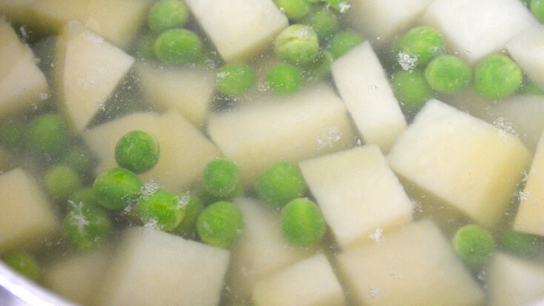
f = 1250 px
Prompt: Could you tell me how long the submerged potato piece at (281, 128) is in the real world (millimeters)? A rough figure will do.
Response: 27 mm

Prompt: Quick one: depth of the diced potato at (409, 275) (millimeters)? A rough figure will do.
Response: 232 mm

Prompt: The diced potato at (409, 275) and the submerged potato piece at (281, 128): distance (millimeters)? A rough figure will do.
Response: 41 mm

